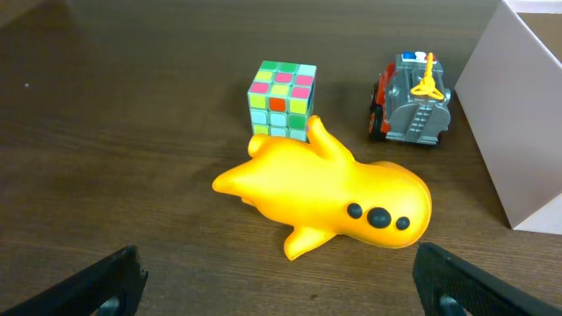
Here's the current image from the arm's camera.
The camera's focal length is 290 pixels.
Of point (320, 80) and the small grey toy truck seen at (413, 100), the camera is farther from point (320, 80).
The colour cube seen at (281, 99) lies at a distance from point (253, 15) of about 30.6 cm.
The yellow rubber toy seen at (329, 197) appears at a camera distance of 18.6 cm.
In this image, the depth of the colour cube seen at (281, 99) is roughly 25.2 cm.
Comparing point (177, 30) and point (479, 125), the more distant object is point (177, 30).
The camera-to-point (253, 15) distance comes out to 48.4 cm.
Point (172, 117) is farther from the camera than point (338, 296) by 12.6 cm.
